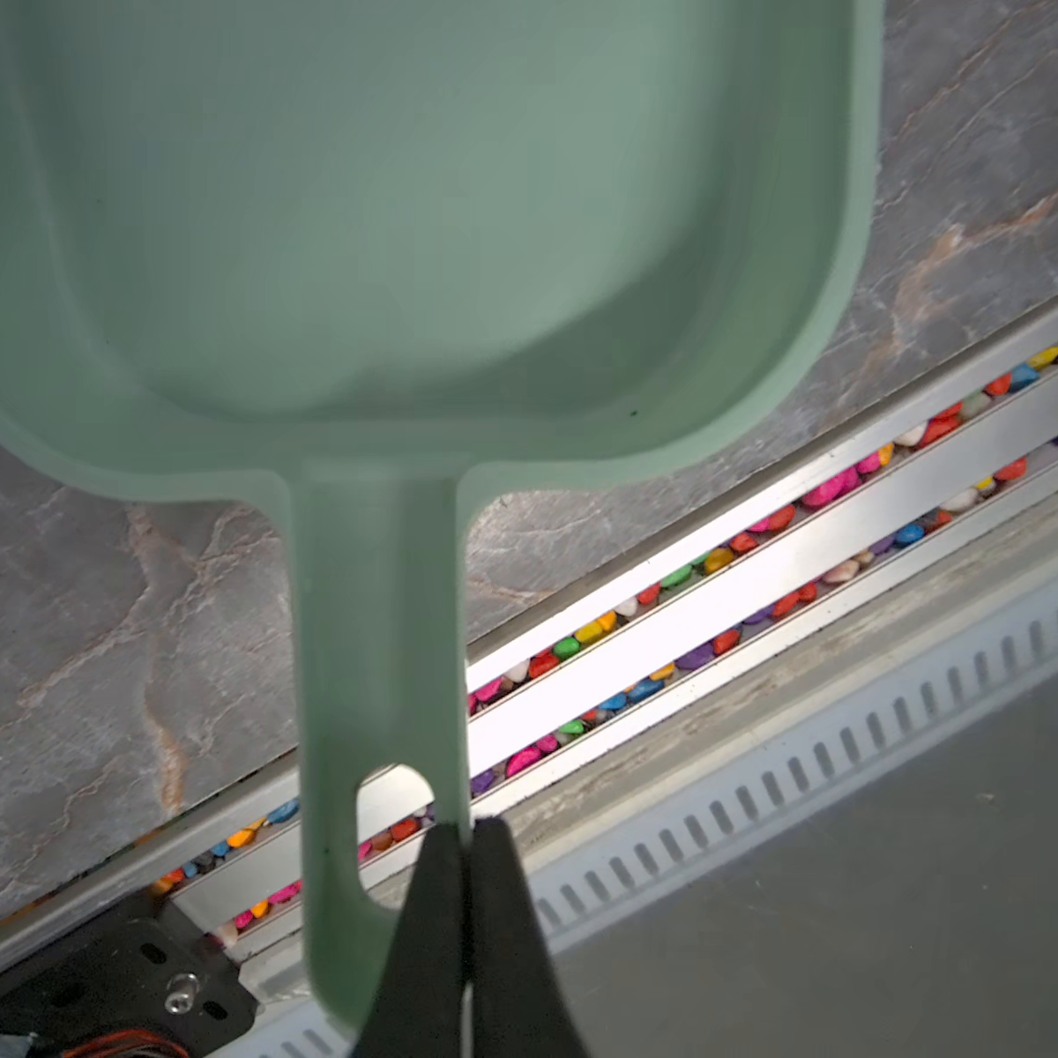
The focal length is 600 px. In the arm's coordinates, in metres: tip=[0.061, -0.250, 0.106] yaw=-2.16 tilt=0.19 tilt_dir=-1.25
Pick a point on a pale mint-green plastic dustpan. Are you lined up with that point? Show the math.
Pale mint-green plastic dustpan: at (357, 266)
Spot straight below the gripper: (443, 835)
Offset right in the image ~ -0.010 m
Offset up in the image ~ 0.086 m
Image right, in the arm's axes = (cos(yaw), sin(yaw)) = (cos(-2.16), sin(-2.16)) = (-0.556, -0.831)
Image up, in the arm's axes = (-sin(yaw), cos(yaw)) = (0.831, -0.556)
Move = offset right * image right + offset up * image up = -0.010 * (-0.556, -0.831) + 0.086 * (0.831, -0.556) = (0.077, -0.040) m
Target = tip + move = (0.061, -0.250) + (0.077, -0.040) = (0.138, -0.290) m
Distance to move = sqrt(0.077**2 + (-0.040)**2) = 0.087 m
Lined up (within 0.02 m)? 0.087 >= 0.02, so no
